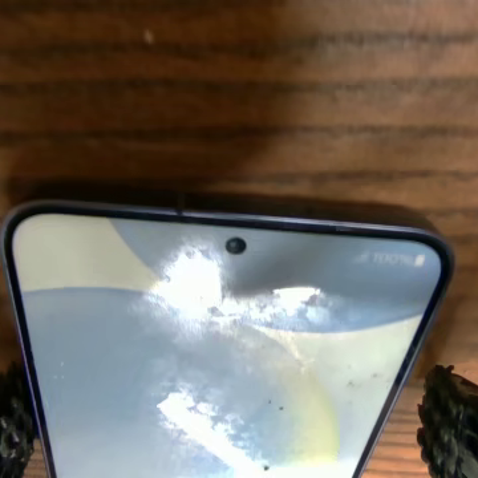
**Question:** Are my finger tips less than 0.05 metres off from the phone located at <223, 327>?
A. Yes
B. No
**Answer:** A

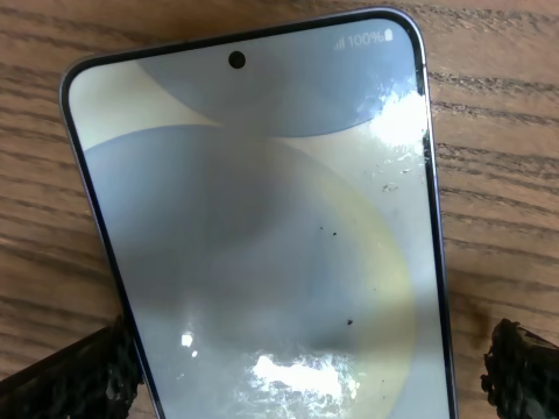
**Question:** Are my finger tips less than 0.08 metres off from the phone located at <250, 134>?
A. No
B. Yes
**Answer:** B

